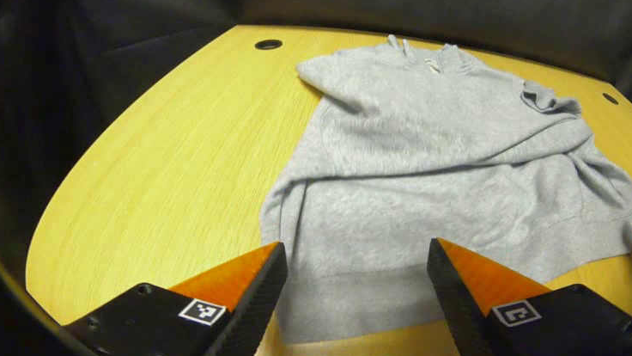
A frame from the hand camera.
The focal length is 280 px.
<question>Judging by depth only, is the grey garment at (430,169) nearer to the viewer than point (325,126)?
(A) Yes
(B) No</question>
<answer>A</answer>
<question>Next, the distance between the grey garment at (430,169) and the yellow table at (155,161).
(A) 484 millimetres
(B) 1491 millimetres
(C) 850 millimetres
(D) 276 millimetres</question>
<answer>D</answer>
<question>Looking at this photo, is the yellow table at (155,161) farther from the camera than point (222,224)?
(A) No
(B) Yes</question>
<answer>B</answer>
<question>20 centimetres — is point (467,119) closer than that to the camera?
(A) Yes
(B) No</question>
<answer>B</answer>
